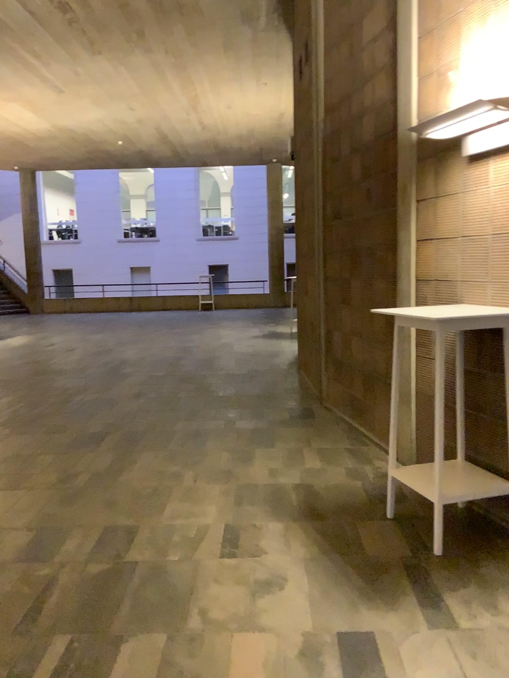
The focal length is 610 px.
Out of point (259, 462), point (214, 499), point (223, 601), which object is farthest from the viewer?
point (259, 462)

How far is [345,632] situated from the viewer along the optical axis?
238 cm

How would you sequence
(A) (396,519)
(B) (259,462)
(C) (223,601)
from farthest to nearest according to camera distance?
(B) (259,462), (A) (396,519), (C) (223,601)

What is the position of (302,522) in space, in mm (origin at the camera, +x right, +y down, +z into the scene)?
(269, 1015, 3378)

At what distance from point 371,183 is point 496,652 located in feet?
11.0

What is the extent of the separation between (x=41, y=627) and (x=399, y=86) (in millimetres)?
3685

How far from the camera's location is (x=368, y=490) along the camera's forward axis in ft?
12.5

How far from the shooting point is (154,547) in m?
3.10

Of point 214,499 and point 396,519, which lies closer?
point 396,519

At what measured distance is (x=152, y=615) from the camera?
8.26ft

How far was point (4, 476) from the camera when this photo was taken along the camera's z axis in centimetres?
418

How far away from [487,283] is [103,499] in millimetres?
2594

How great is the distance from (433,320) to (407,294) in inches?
43.3

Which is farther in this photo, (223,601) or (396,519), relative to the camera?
(396,519)

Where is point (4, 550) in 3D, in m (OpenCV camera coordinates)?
(-1.28, 1.08, 3.11)

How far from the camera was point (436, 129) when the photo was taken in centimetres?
313

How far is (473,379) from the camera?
11.3 feet

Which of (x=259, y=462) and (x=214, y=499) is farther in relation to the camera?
(x=259, y=462)

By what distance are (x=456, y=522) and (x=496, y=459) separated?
0.41m

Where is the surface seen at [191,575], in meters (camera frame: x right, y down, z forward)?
(-0.29, 1.10, 2.82)

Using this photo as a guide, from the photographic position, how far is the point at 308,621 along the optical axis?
2.46m

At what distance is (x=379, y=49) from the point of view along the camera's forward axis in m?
4.35

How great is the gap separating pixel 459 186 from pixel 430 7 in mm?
1160
